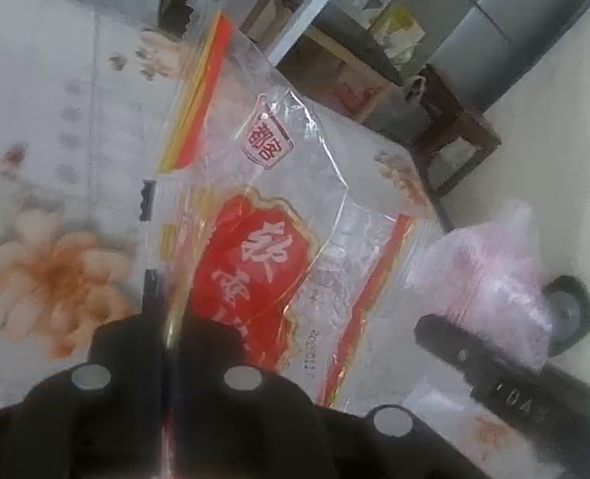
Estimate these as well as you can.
[request] how far away is the point at <173, 305> from the point at <31, 72>
Measure in cm.
[reply] 24.4 cm
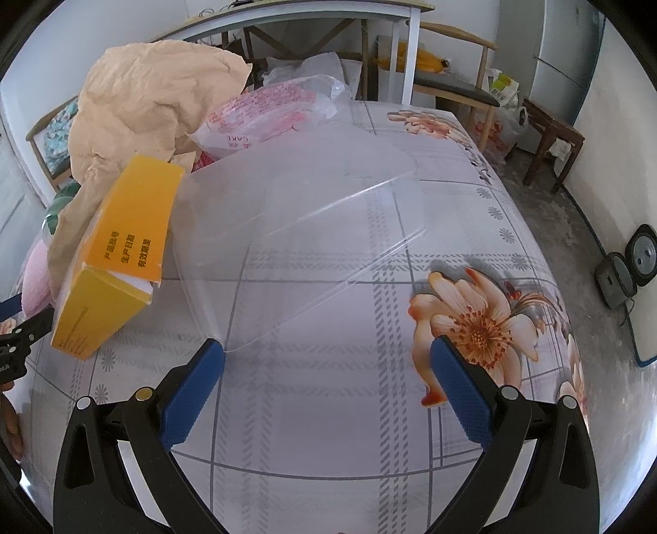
[request] how far away is the point at <253, 455> from the point at <480, 282>
Measure in cm.
[reply] 17.3 cm
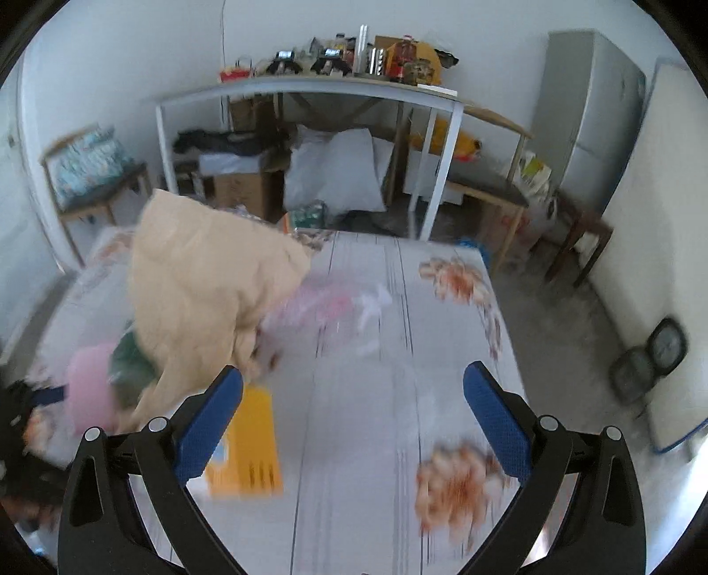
[request] how far away is the point at <399, 412> from the point at <510, 145>
Measure in cm.
[reply] 236.1 cm
